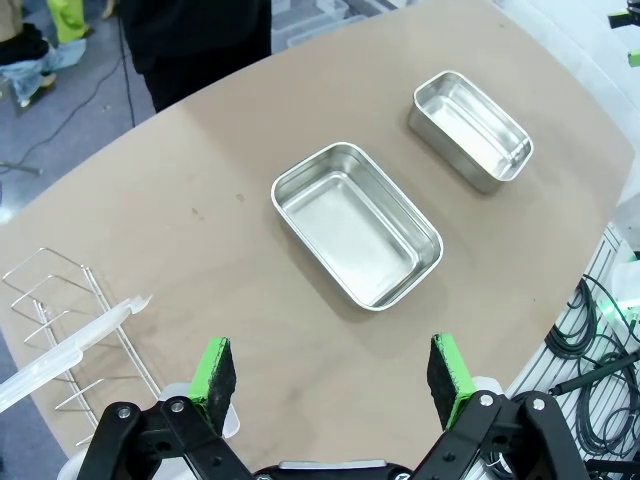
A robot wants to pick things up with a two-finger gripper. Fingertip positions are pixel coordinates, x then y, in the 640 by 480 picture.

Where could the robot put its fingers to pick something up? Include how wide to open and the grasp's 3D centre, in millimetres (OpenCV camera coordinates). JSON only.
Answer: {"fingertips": [[413, 262], [430, 281]], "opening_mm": 30, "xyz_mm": [118, 35, 407]}

